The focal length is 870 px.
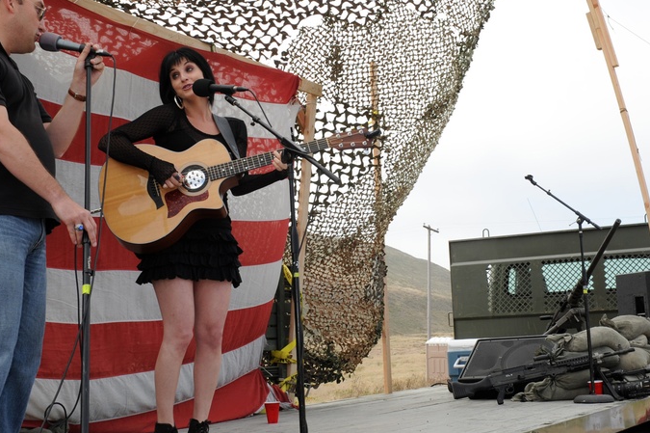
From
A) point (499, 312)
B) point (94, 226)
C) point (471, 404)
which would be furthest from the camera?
point (499, 312)

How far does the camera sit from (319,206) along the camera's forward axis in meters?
5.50

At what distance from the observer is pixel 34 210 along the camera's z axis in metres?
2.37

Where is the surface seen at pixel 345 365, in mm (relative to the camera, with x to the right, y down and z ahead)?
(133, 977, 5743)

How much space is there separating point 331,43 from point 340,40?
2.2 inches

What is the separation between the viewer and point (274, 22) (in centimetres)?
525

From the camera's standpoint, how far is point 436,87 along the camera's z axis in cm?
563

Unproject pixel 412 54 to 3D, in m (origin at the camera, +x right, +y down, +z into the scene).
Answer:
(0.56, -1.03, 5.58)

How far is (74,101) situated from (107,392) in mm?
2000

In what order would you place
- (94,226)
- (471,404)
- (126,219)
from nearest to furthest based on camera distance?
(94,226) < (126,219) < (471,404)

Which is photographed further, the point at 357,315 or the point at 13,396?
the point at 357,315

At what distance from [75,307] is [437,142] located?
263 cm

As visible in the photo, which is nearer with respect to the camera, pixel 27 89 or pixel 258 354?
pixel 27 89

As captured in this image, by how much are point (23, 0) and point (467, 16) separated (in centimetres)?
369

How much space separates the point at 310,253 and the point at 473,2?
75.1 inches

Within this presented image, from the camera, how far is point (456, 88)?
222 inches

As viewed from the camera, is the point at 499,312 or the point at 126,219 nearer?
the point at 126,219

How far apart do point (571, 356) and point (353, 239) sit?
1539 mm

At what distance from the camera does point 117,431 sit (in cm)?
435

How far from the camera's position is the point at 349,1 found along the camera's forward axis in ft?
17.5

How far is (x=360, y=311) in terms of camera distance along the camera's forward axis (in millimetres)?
5732

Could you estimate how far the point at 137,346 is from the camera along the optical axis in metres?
4.47

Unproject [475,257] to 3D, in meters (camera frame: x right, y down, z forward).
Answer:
(1.27, 0.34, 7.39)
